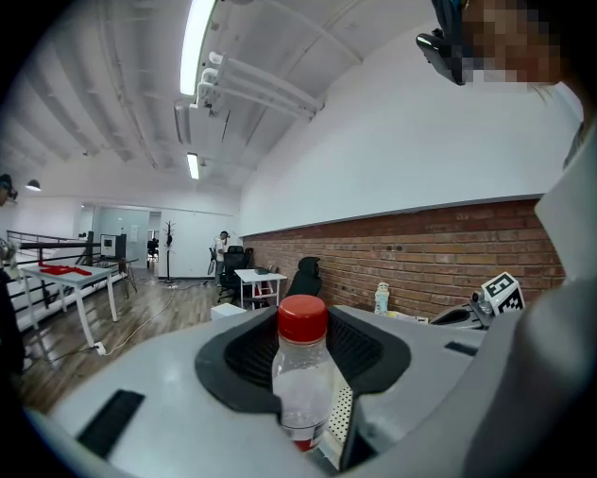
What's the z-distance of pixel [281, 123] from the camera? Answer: Roughly 1.94 m
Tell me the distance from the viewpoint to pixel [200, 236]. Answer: Roughly 3.97 m
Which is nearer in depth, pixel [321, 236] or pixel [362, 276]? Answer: Pixel [362, 276]
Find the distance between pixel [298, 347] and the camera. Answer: Roughly 0.08 m
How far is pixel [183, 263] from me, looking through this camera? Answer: Roughly 3.62 m
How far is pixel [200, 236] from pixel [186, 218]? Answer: Roughly 0.72 m
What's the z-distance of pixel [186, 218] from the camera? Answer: Roughly 3.74 m
